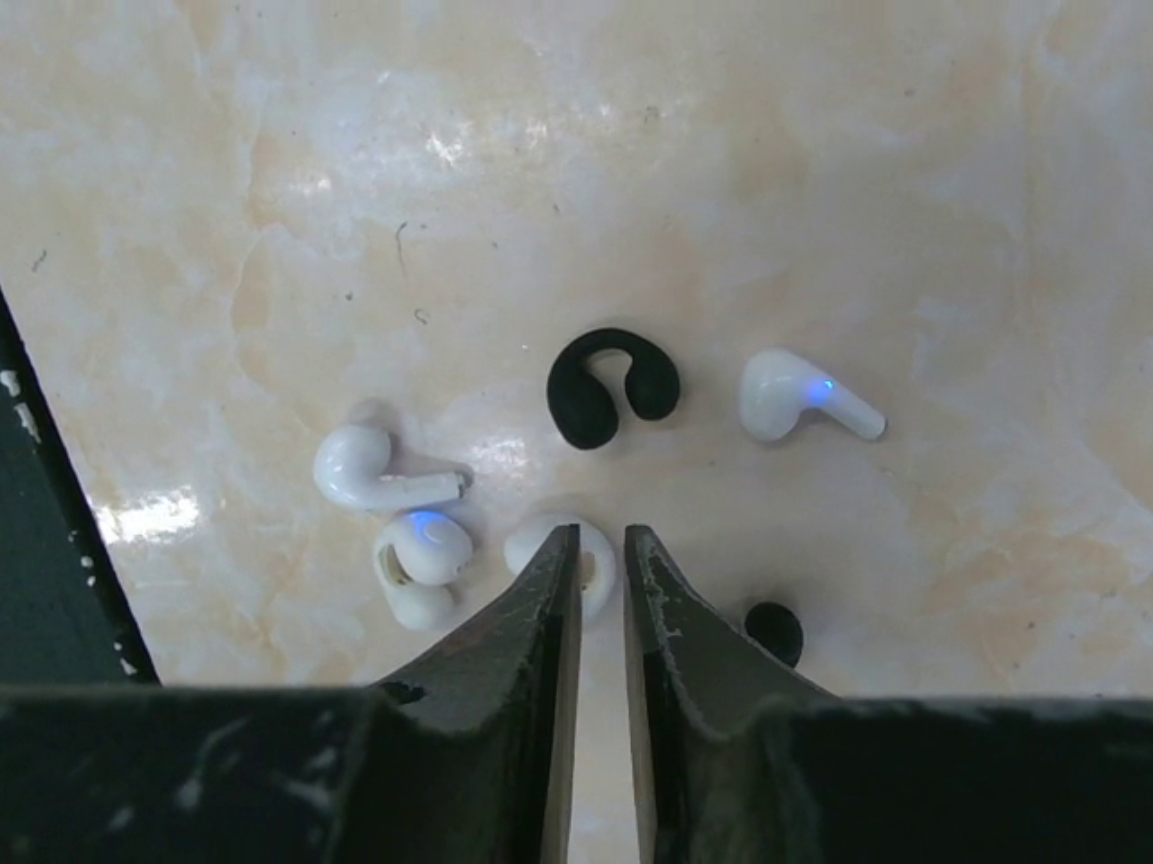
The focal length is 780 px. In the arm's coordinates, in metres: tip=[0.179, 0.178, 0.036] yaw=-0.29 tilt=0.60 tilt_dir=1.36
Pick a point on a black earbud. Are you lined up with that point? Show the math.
Black earbud: at (582, 409)
Spot straight below the gripper: (611, 497)
Offset right in the image ≈ -0.006 m
Offset up in the image ≈ 0.023 m
Image right, in the arm's axes = (cos(yaw), sin(yaw)) = (cos(-0.29), sin(-0.29)) = (0.958, -0.286)
Image up, in the arm's axes = (-sin(yaw), cos(yaw)) = (0.286, 0.958)
Move = offset right × image right + offset up × image up = -0.006 × (0.958, -0.286) + 0.023 × (0.286, 0.958) = (0.001, 0.024) m
Target = tip + move = (0.179, 0.178) + (0.001, 0.024) = (0.180, 0.202) m
Length of the move = √(0.001² + 0.024²) = 0.024 m
Lined up (within 0.02 m)? 0.024 ≥ 0.02, so no
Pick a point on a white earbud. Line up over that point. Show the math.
White earbud: at (784, 386)
Spot straight below the gripper: (611, 497)
Offset right in the image ≈ 0.034 m
Offset up in the image ≈ 0.029 m
Image right, in the arm's axes = (cos(yaw), sin(yaw)) = (cos(-0.29), sin(-0.29)) = (0.958, -0.286)
Image up, in the arm's axes = (-sin(yaw), cos(yaw)) = (0.286, 0.958)
Move = offset right × image right + offset up × image up = 0.034 × (0.958, -0.286) + 0.029 × (0.286, 0.958) = (0.041, 0.018) m
Target = tip + move = (0.179, 0.178) + (0.041, 0.018) = (0.220, 0.196) m
Length of the move = √(0.041² + 0.018²) = 0.045 m
Lined up to begin with (within 0.02 m)? 0.045 ≥ 0.02, so no
